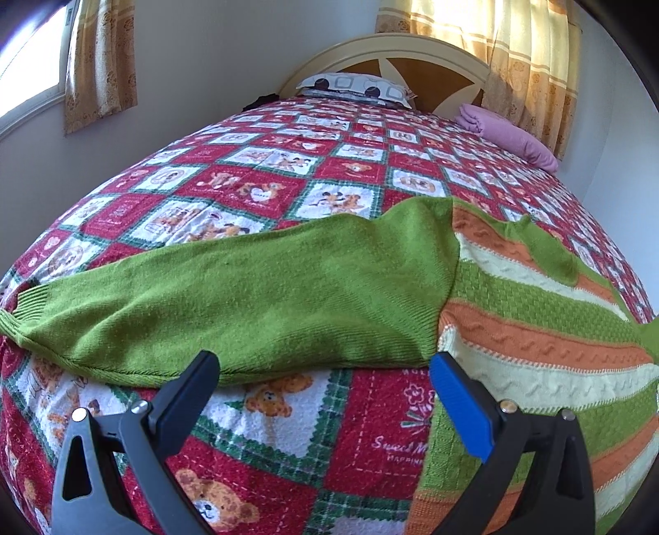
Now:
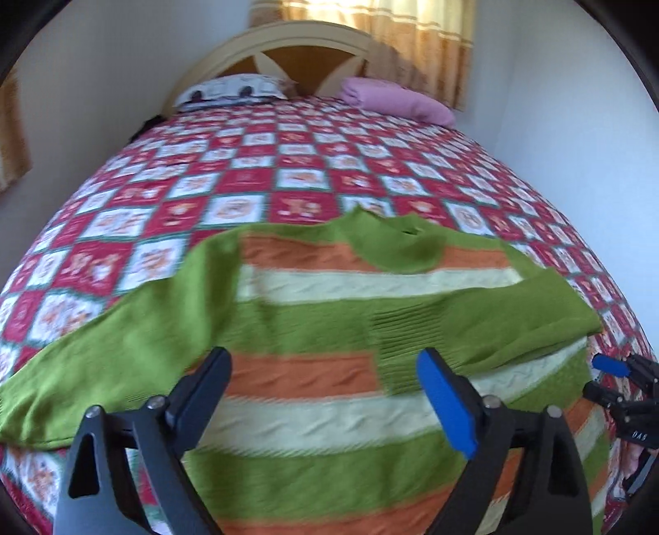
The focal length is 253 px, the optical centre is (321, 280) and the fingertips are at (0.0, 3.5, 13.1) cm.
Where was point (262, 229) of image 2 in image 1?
[468, 207]
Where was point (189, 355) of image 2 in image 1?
[429, 296]
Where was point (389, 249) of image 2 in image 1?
[551, 259]
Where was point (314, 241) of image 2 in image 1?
[501, 233]
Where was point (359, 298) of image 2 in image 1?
[542, 289]
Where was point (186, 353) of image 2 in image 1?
[424, 294]
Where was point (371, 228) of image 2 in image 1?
[540, 237]
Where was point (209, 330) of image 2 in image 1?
[445, 277]
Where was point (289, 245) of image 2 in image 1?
[488, 228]
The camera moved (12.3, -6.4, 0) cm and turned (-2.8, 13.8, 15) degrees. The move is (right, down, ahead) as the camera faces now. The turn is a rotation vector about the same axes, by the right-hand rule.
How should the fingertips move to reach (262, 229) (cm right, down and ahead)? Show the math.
Same point in image 1: (468, 207)
Lens distortion: too large to triangulate
Depth ≈ 23.7 cm
Right of the camera ≈ -5.7 cm
Down from the camera ≈ -4.9 cm
From the fingertips = (right, down, depth) − fingertips = (-5.7, -4.9, 23.7) − (0.0, 3.5, 13.1) = (-5.7, -8.4, 10.6) cm
Between the fingers? no
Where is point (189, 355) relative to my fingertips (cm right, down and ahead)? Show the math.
Same point in image 1: (429, 296)
Lens distortion: too large to triangulate
Depth ≈ 15.7 cm
Right of the camera ≈ -9.4 cm
Down from the camera ≈ 5.4 cm
From the fingertips = (right, down, depth) − fingertips = (-9.4, 5.4, 15.7) − (0.0, 3.5, 13.1) = (-9.4, 1.9, 2.6) cm
Between the fingers? no
